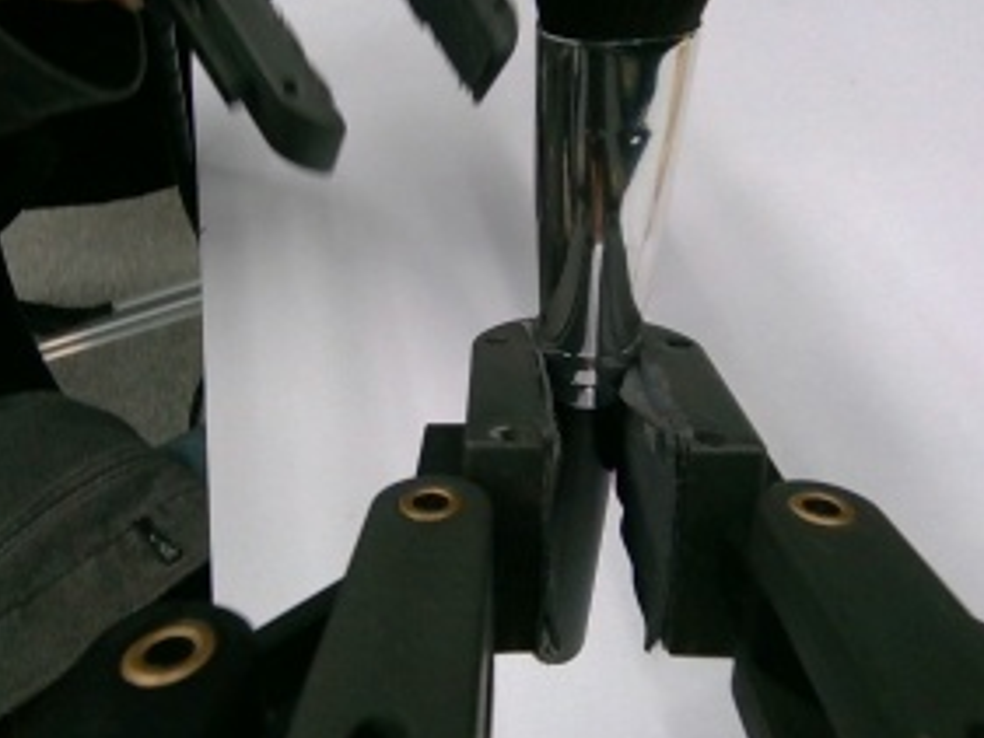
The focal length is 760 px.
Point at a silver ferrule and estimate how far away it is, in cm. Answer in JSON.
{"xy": [611, 85], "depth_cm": 7.1}
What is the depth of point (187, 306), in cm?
133.5
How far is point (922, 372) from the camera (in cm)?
23.2
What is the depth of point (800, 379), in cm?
23.8
